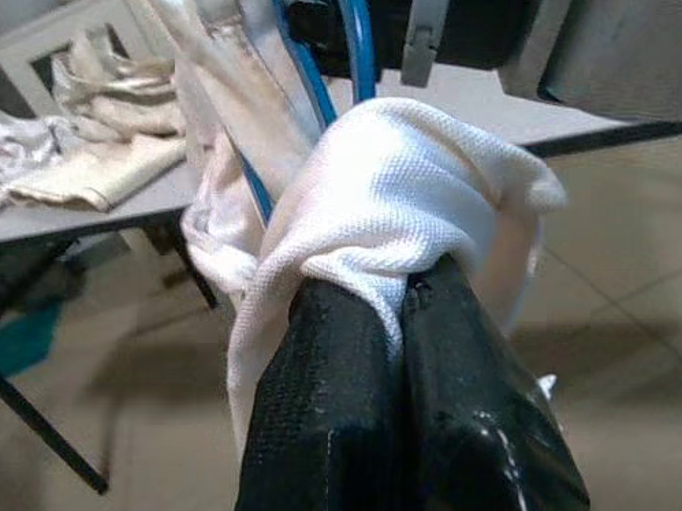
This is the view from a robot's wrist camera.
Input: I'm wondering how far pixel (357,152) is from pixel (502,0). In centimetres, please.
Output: ~10.3 centimetres.
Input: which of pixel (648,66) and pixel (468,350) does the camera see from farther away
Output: Pixel (648,66).
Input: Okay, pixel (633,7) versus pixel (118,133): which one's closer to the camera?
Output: Pixel (633,7).
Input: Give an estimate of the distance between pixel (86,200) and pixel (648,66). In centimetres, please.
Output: ~54.8 centimetres.
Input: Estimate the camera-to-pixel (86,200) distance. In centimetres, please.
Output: ~57.3 centimetres.
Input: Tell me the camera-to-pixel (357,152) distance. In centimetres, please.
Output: ~8.0 centimetres.
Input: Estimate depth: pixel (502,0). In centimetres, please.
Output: ~15.3 centimetres.
